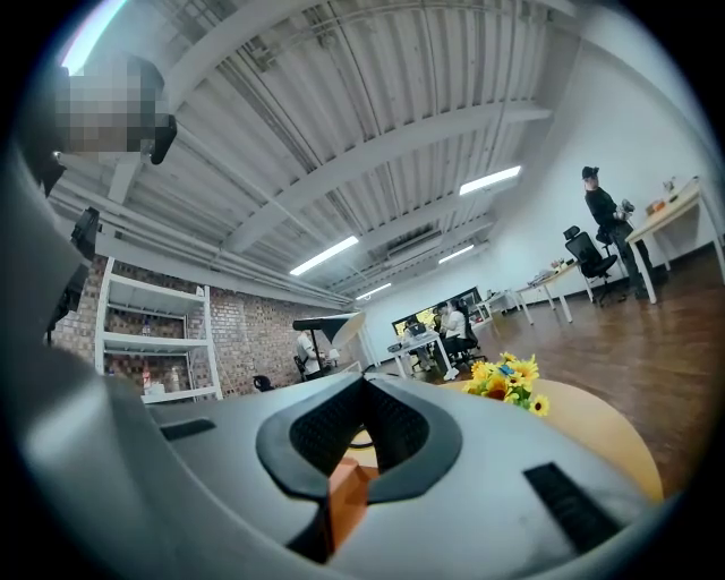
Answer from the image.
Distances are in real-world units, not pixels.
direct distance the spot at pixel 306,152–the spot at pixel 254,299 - 7.8 ft
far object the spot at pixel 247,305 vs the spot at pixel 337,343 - The spot at pixel 247,305
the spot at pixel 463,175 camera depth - 8.0 ft
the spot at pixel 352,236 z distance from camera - 7.2 ft
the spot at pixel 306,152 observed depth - 4.9 ft
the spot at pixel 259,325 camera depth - 8.1 ft
